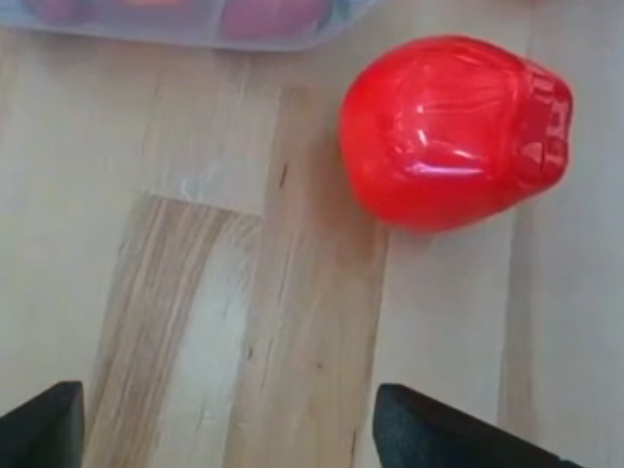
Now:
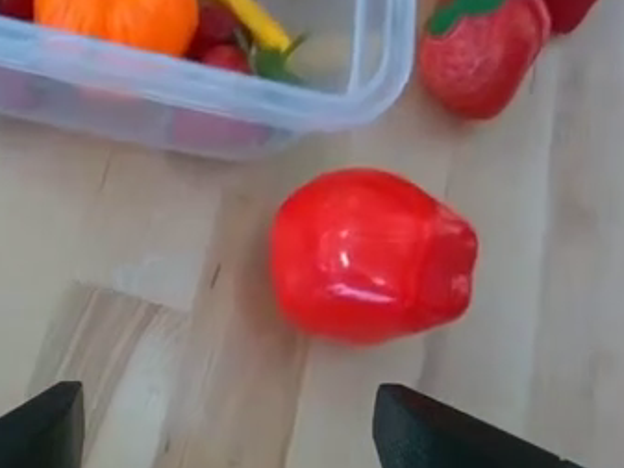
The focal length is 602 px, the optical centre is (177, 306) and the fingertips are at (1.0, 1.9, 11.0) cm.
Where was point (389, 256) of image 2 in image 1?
[473, 124]
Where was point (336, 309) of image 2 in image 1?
[417, 191]
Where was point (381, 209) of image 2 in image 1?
[460, 74]
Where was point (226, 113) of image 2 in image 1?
out of view
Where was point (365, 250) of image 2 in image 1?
[445, 122]
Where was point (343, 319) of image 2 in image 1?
[425, 201]
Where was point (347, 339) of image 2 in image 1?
[430, 224]
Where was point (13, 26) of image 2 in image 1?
out of view
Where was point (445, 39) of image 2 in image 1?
out of view
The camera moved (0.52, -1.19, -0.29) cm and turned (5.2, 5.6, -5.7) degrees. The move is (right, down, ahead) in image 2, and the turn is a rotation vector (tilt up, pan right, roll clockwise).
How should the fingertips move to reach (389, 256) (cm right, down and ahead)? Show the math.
Same point in image 1: (473, 124)
Lens distortion: small
Corrected for the turn = (473, 124) rotated by (-5.2, -5.6, 5.7) degrees = (411, 214)
Parallax in y = 214 - 256 = -42 px
Pixels from centre = 214 - 306 = -92 px
Depth = (focal length * move down - pixels from centre * move ahead) / parallax = (602 * (-1.19) - (-92) * (-0.29)) / (-42) = (-716.38 - 26.68) / (-42) = -743.06 / (-42) = 17.7 cm
Right of the camera = (x - centre x) * depth / focal length = (389 - 177) * 17.7 / 602 = 6.2 cm
Down from the camera = (y - centre y) * depth / focal length = (256 - 306) * 17.7 / 602 = -1.5 cm
From the fingertips = (right, down, depth) - fingertips = (6.2, -1.5, 17.7) - (1.0, 1.9, 11.0) = (5.2, -3.4, 6.7) cm
Is that point where the fingertips would close? no
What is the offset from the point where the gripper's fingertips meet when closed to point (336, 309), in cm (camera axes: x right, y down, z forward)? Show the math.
Same point in image 1: (417, 191)
Lens distortion: small
Corrected for the turn = (417, 191) rotated by (-5.2, -5.6, 5.7) degrees = (356, 270)
Parallax in y = 270 - 309 = -39 px
Pixels from centre = 270 - 306 = -36 px
Depth = (focal length * move down - pixels from centre * move ahead) / parallax = (602 * (-1.19) - (-36) * (-0.29)) / (-39) = (-716.38 - 10.44) / (-39) = -726.82 / (-39) = 18.6 cm
Right of the camera = (x - centre x) * depth / focal length = (336 - 177) * 18.6 / 602 = 4.9 cm
Down from the camera = (y - centre y) * depth / focal length = (309 - 306) * 18.6 / 602 = 0.1 cm
From the fingertips = (right, down, depth) - fingertips = (4.9, 0.1, 18.6) - (1.0, 1.9, 11.0) = (3.9, -1.8, 7.6) cm
Is that point where the fingertips would close? no
